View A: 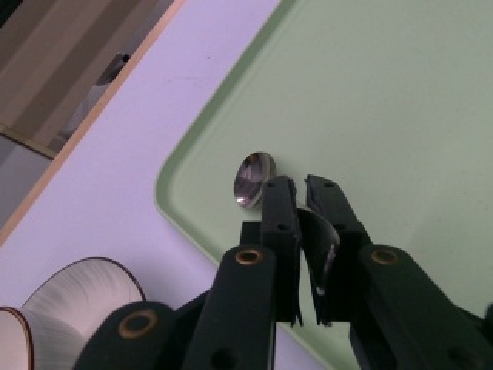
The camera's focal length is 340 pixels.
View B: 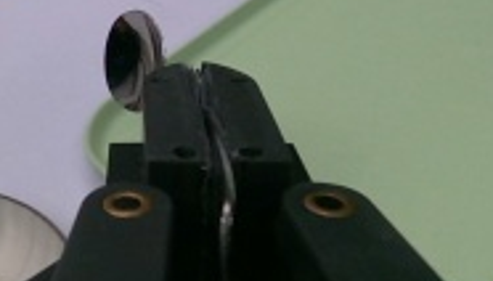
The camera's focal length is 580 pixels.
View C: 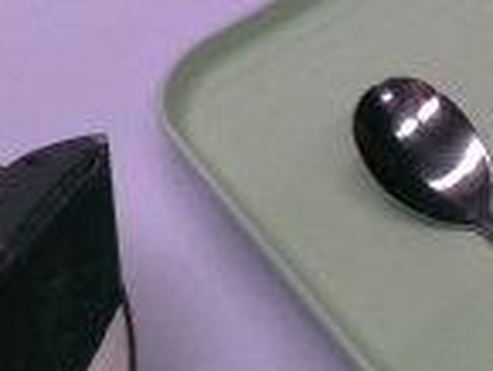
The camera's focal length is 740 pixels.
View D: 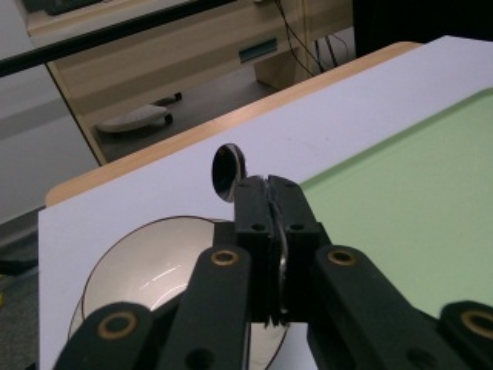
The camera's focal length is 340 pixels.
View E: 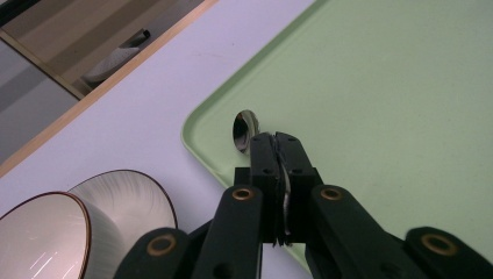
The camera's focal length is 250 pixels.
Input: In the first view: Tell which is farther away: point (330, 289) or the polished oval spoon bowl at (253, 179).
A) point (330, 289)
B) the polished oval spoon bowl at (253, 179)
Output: B
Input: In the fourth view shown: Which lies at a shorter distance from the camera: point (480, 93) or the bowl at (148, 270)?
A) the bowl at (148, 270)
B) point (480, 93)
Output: A
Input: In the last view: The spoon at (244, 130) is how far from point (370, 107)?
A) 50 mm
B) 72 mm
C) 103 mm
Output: C
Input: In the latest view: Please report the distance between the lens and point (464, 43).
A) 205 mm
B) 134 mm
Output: A
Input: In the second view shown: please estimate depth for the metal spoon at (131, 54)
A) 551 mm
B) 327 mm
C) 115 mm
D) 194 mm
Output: D
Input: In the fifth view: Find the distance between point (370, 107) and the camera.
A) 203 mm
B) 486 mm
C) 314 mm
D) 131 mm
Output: A
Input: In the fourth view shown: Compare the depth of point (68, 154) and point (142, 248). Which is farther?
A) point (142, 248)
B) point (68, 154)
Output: B
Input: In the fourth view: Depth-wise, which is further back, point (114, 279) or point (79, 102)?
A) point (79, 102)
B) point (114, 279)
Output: A
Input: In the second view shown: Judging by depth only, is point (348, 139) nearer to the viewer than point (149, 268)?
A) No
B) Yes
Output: A
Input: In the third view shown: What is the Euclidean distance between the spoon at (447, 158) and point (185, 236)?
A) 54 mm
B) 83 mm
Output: B
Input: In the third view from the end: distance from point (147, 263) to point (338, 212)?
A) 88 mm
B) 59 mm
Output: B
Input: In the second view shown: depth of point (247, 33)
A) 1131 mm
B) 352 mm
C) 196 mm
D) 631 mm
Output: B
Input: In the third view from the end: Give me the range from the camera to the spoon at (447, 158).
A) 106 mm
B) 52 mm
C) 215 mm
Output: C
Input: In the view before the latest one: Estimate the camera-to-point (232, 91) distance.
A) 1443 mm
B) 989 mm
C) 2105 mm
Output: C
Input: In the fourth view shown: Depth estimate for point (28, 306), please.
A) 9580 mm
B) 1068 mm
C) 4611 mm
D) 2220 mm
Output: B
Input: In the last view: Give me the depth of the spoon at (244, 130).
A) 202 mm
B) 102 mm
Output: A
